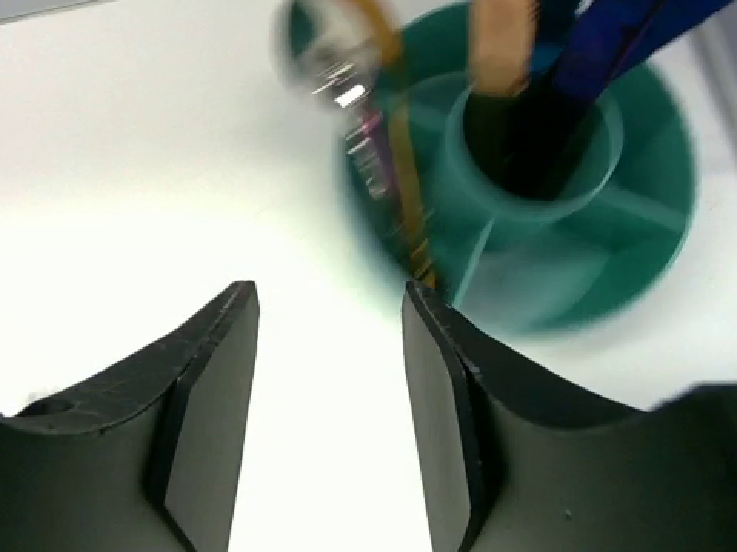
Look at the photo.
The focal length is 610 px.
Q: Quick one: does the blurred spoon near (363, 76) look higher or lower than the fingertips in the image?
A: Higher
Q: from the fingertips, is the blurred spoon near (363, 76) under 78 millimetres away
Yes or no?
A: No
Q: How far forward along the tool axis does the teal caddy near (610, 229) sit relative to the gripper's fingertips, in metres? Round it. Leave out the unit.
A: 0.09
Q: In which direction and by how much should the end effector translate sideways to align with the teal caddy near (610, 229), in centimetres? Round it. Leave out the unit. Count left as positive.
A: -13
